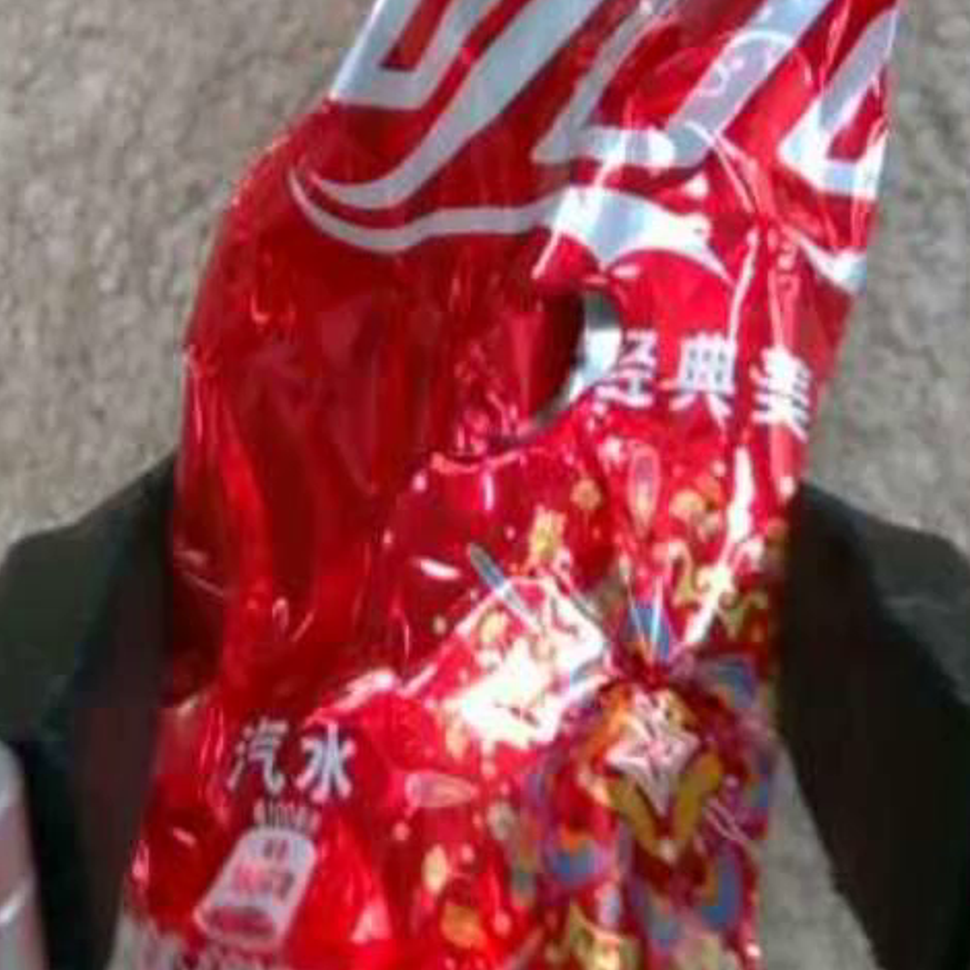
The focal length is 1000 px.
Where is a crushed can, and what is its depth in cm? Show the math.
Pixel: (537, 467)
Edges: (181, 404), (791, 500)
Size in the image = sqrt((791 - 181)^2 + (500 - 404)^2) = 618 px
True size: about 6.7 cm
Distance from the camera = focal length * true size / size in the image = 1000 * 6.7 / 618 = 10.8 cm
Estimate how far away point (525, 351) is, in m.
0.103
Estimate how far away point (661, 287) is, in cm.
10.4
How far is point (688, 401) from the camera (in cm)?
10.4
